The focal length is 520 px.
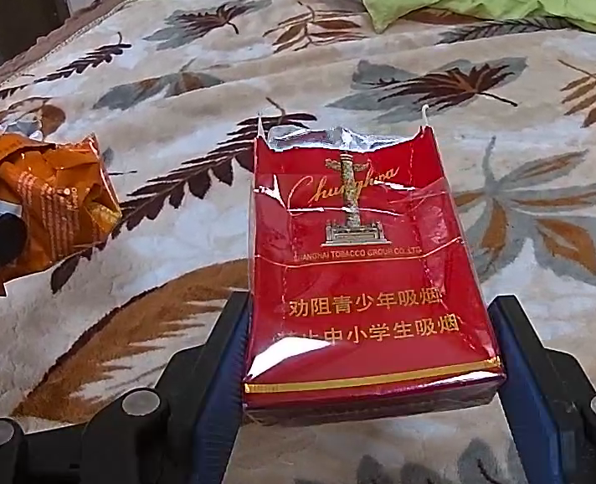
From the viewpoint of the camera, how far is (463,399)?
105 mm

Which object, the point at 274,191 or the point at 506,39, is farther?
the point at 506,39

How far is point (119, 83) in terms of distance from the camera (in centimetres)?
52.2

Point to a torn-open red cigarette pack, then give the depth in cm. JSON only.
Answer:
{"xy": [364, 277], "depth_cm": 11.4}

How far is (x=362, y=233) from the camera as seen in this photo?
0.12 meters

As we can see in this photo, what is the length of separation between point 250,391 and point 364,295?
0.03 metres

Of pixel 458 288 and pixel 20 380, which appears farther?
pixel 20 380

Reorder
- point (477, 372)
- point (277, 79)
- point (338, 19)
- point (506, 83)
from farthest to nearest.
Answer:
point (338, 19), point (277, 79), point (506, 83), point (477, 372)

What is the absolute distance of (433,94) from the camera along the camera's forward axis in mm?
412

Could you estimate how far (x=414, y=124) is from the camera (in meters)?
0.38

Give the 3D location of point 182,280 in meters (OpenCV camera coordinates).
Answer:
(-0.065, 0.023, 0.284)

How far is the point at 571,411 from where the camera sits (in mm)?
75

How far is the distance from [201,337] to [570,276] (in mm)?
192

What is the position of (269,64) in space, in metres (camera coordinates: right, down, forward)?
(-0.031, -0.171, 0.478)

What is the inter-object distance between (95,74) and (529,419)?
0.60 m

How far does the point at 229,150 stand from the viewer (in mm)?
379

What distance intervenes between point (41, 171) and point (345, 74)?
0.33 meters

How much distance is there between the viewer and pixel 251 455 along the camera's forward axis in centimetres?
19.8
